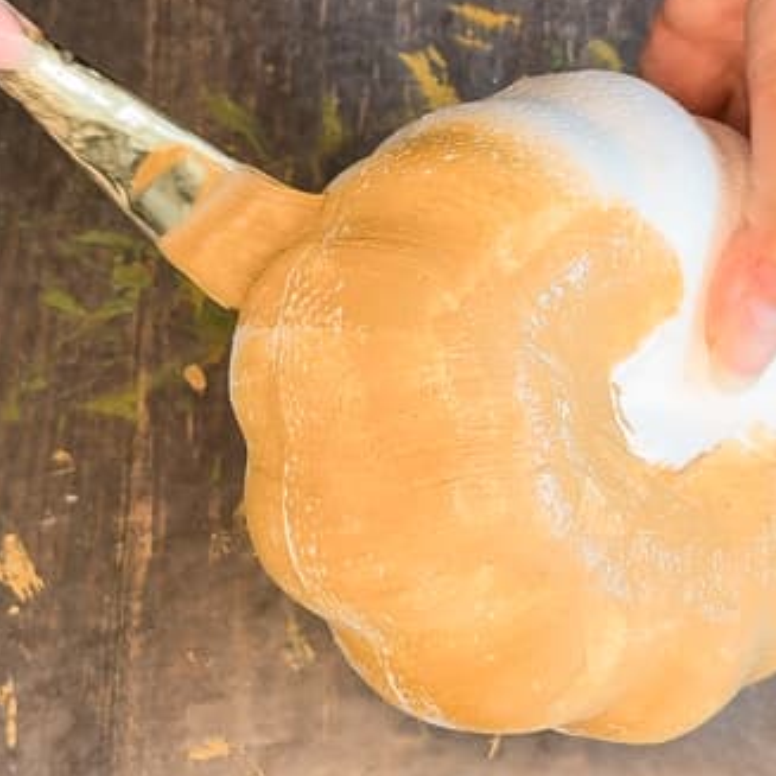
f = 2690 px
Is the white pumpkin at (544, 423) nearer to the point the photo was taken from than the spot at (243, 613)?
yes
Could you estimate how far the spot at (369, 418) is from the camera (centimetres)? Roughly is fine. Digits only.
51
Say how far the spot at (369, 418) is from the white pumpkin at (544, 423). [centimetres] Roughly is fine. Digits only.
3
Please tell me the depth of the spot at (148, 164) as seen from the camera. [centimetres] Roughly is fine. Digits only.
53
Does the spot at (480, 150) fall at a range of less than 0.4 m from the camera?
no
